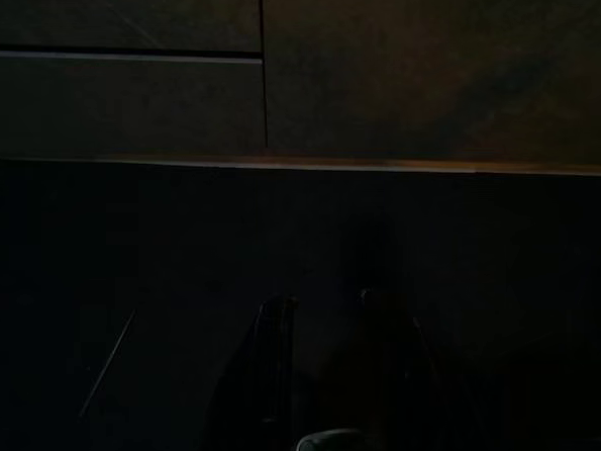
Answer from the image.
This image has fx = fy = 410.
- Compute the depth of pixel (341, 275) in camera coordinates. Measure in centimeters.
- About 69.5 centimeters.
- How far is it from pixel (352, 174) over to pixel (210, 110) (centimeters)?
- About 31.6 centimeters.
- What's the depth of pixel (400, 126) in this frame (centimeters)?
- About 54.0 centimeters.
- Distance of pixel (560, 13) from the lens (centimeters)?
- About 33.8 centimeters.
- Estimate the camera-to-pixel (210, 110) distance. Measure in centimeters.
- About 50.1 centimeters.
